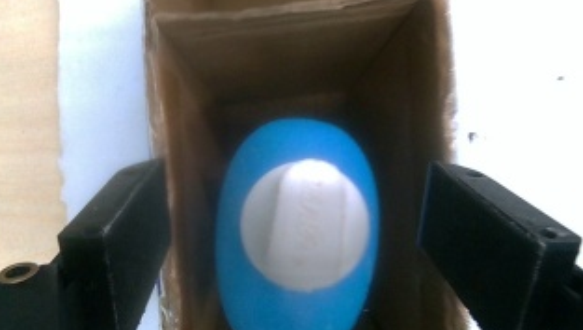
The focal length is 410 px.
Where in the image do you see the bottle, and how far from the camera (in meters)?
(298, 321), 0.114 meters

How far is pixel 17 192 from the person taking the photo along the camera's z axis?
30.6cm

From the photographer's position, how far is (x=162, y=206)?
10.0 centimetres

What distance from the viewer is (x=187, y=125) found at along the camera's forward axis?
164 mm

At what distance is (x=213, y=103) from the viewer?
0.237 metres

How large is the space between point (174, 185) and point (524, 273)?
96 mm

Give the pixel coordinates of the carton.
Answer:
(181, 230)

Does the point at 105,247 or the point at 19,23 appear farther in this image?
the point at 19,23

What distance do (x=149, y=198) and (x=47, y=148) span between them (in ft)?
0.898

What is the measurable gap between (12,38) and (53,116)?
0.250ft

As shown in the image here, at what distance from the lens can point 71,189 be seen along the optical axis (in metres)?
0.298

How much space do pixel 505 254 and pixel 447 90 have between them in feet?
0.235

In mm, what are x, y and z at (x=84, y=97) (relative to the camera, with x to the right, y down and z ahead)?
(-161, -52, 301)

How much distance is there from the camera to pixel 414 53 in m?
0.153

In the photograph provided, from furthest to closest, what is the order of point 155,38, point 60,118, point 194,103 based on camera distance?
point 60,118 > point 194,103 > point 155,38

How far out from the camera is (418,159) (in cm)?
15.3

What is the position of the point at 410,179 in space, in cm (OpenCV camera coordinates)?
(4.6, 0.6, 16.1)

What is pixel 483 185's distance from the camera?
9.0 cm

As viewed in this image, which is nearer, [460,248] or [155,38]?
[460,248]
